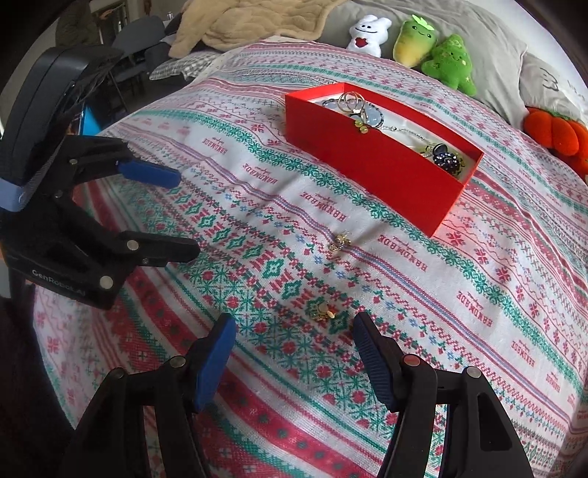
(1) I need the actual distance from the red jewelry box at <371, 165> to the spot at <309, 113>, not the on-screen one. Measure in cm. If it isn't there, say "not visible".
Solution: 7.4
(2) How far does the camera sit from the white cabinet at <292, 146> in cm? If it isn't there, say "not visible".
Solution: not visible
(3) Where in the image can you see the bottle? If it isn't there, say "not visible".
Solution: not visible
